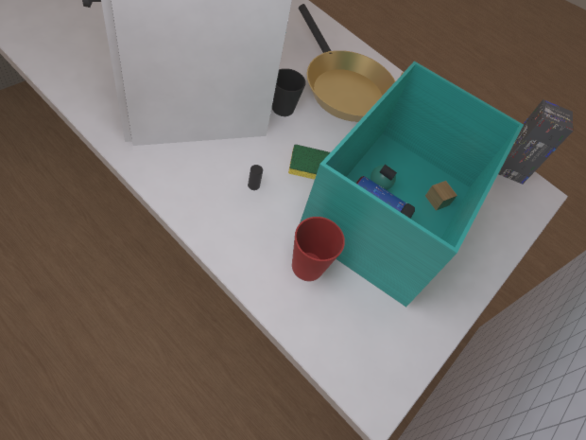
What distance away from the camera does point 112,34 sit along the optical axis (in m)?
0.78

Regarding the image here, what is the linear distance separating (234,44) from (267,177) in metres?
0.29

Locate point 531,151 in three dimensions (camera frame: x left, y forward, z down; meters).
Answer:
(-0.555, 1.057, -0.158)

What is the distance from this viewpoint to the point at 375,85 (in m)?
1.24

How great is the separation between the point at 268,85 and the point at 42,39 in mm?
583

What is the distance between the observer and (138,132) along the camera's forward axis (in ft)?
3.18

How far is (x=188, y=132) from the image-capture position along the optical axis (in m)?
1.01

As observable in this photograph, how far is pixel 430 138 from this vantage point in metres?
1.07

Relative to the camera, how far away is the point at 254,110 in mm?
998

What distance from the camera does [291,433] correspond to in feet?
4.61

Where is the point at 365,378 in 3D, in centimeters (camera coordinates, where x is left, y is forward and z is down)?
(-12.5, 82.1, 27.3)

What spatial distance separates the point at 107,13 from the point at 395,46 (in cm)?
206.9

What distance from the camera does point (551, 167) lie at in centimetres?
222.2

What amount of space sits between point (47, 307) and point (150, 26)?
3.435 ft

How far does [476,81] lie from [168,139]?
2.03 meters

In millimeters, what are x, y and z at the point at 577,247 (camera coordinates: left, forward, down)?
(-1232, 1976, 119)

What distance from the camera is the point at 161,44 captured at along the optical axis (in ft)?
2.65

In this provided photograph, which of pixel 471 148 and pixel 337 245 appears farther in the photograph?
pixel 471 148

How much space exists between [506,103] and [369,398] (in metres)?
2.12
